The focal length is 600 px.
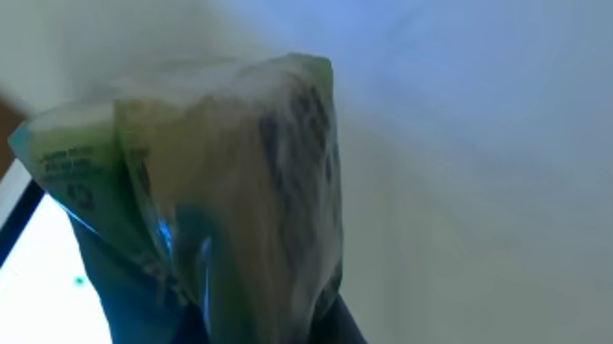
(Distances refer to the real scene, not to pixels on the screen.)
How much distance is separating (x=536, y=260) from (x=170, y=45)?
18.4 cm

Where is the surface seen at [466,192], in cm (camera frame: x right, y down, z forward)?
(6.7, 0.8, 25.9)

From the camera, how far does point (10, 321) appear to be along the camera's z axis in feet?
0.556

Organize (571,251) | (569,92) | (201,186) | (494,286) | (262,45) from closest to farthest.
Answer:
(201,186), (569,92), (262,45), (571,251), (494,286)

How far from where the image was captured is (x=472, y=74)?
0.228 metres

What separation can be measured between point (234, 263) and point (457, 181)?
19.4 cm

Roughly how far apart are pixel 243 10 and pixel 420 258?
0.466ft

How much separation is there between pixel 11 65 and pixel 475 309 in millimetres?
256

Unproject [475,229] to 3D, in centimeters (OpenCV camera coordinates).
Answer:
(7.3, 2.4, 27.0)

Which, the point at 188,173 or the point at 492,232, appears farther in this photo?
the point at 492,232

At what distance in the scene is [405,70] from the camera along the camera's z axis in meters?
0.234

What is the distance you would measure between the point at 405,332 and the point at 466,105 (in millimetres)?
142

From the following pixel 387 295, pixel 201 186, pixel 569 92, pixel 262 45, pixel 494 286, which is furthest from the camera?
pixel 387 295

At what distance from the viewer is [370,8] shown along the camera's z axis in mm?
222

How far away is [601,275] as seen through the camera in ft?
0.872

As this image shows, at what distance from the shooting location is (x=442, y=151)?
250 millimetres

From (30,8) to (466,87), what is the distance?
195 millimetres

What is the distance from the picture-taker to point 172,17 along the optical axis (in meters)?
0.245

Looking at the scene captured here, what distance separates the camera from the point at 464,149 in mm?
247

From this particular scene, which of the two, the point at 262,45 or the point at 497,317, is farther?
the point at 497,317

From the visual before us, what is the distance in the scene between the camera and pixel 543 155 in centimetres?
24.0

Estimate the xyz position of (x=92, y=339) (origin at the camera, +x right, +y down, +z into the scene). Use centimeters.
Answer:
(-6.5, 5.1, 18.0)

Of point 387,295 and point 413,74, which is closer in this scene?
point 413,74
